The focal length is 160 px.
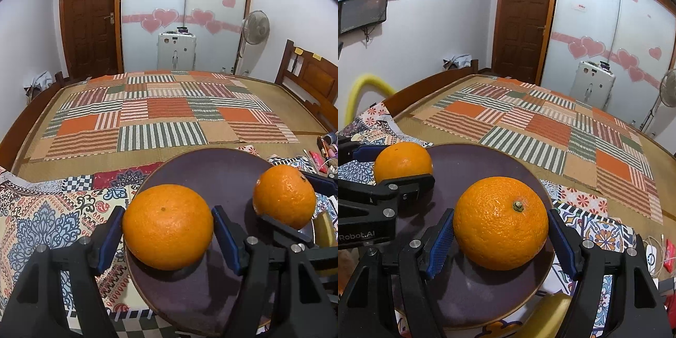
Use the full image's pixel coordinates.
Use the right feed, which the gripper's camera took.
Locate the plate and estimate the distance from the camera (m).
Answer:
(478, 158), 0.188 m

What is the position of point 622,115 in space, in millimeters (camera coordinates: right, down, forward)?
(1407, -653, 1518)

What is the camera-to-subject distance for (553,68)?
1.558 metres

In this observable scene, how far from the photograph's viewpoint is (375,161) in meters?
0.114

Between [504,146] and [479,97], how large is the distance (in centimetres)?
41.9

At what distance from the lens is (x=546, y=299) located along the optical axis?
91 mm

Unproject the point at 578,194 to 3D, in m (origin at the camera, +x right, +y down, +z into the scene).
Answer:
(0.207, 0.074, 0.433)

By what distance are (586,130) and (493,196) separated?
0.742 metres

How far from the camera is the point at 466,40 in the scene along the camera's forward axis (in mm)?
1587

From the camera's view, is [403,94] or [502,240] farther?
[403,94]

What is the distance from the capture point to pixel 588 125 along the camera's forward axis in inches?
29.07

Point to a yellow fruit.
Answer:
[550, 312]

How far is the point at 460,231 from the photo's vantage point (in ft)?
0.287

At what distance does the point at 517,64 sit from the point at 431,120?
2.201m

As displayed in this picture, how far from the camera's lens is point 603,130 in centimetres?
74.4

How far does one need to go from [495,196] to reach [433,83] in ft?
3.078

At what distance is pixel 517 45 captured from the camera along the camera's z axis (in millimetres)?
1939

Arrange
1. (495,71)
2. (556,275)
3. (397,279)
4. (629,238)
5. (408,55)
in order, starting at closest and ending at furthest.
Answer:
(397,279) → (556,275) → (629,238) → (408,55) → (495,71)

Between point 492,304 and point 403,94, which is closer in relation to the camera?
point 492,304
